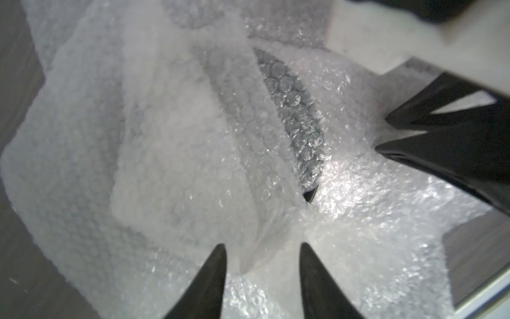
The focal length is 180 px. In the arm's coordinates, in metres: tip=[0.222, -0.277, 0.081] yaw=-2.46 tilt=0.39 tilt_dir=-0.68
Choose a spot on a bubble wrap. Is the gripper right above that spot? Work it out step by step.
Bubble wrap: at (140, 116)
Going straight down, the gripper lands at: (262, 212)
Gap right in the picture: about -0.092 m
Gap up in the picture: about 0.075 m
Picture right, in the arm's axes = (cos(yaw), sin(yaw)) = (cos(-2.46), sin(-2.46)) = (-0.777, -0.630)
Picture up, in the arm's axes = (-sin(yaw), cos(yaw)) = (0.630, -0.777)
Move = gap right * picture right + gap up * picture up = -0.092 * (-0.777, -0.630) + 0.075 * (0.630, -0.777) = (0.119, 0.000) m
New position = tip + move = (0.222, -0.277) + (0.119, 0.000) = (0.341, -0.277) m
Distance to move = sqrt(0.119^2 + 0.000^2) = 0.119 m
Lined up (within 0.02 m)? 0.119 >= 0.02, so no
